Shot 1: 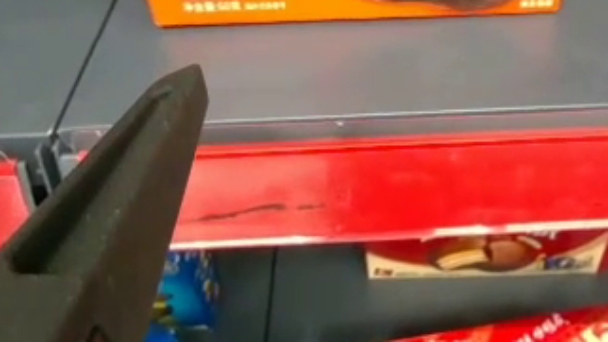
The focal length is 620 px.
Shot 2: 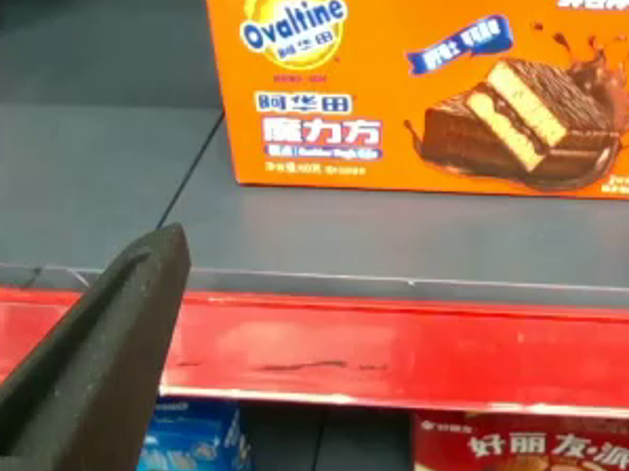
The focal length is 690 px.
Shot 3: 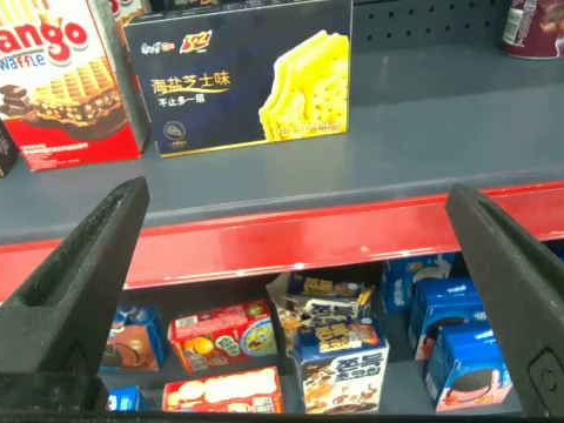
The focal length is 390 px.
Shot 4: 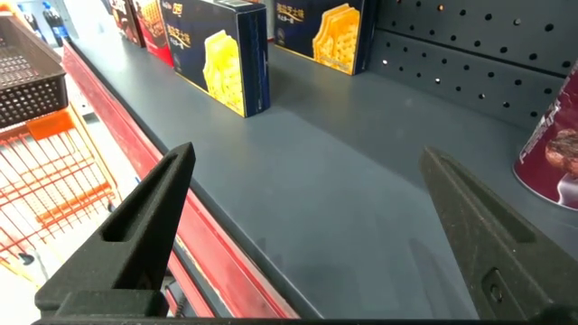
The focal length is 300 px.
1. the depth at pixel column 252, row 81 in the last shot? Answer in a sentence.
The depth of pixel column 252, row 81 in the last shot is 325 millimetres.
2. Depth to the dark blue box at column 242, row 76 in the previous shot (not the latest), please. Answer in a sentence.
The depth at the dark blue box at column 242, row 76 in the previous shot (not the latest) is 268 millimetres.
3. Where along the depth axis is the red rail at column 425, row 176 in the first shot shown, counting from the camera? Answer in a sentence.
Looking through the camera, the red rail at column 425, row 176 in the first shot shown is about 221 millimetres away.
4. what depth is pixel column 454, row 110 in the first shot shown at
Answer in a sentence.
The distance from the camera to pixel column 454, row 110 in the first shot shown comes out to 217 millimetres.
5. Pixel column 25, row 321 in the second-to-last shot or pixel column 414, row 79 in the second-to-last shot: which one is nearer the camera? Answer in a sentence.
Measured from the camera, the closer of pixel column 25, row 321 in the second-to-last shot and pixel column 414, row 79 in the second-to-last shot is pixel column 25, row 321 in the second-to-last shot.
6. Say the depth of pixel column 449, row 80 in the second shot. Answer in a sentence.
The distance between the lens and pixel column 449, row 80 in the second shot is 259 millimetres.
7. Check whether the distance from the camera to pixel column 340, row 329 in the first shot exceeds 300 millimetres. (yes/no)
Yes
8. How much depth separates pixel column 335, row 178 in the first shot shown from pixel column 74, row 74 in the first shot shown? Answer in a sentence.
The depth gap between pixel column 335, row 178 in the first shot shown and the farther pixel column 74, row 74 in the first shot shown is 35 millimetres.
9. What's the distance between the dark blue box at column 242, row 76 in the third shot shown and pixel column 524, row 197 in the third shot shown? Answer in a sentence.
The Euclidean distance from the dark blue box at column 242, row 76 in the third shot shown to pixel column 524, row 197 in the third shot shown measures 206 millimetres.
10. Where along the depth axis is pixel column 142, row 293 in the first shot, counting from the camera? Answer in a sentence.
Measured from the camera, pixel column 142, row 293 in the first shot is 98 millimetres away.
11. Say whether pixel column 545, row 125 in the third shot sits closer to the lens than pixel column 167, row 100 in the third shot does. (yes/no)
No
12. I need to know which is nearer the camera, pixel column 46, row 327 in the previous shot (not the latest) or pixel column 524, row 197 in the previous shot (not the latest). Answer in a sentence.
Out of pixel column 46, row 327 in the previous shot (not the latest) and pixel column 524, row 197 in the previous shot (not the latest), closest to the camera is pixel column 46, row 327 in the previous shot (not the latest).
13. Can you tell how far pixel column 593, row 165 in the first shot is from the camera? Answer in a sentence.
The image puts pixel column 593, row 165 in the first shot at a depth of 211 millimetres.
